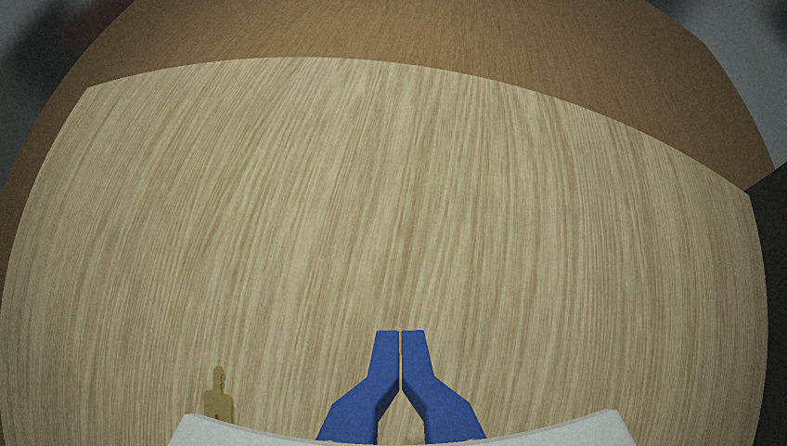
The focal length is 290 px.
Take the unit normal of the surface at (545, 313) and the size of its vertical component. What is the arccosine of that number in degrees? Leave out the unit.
0

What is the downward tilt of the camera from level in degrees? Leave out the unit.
69

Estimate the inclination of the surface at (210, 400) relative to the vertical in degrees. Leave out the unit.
90

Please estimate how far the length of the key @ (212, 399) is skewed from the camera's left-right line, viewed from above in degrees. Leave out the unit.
88

